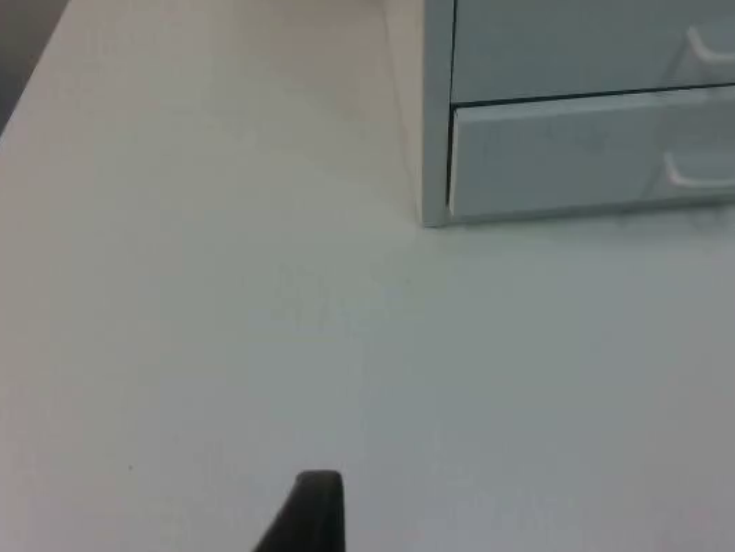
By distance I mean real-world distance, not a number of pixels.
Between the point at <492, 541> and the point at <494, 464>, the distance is 4.1 cm.
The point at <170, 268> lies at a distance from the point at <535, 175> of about 23.2 cm.
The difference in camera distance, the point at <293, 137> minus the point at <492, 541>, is 20.6 cm.
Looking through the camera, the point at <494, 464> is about 43.1 cm away.
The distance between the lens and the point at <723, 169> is 51.7 cm.
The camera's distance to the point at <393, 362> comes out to 47.5 cm.
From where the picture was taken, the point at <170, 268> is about 52.9 cm away.
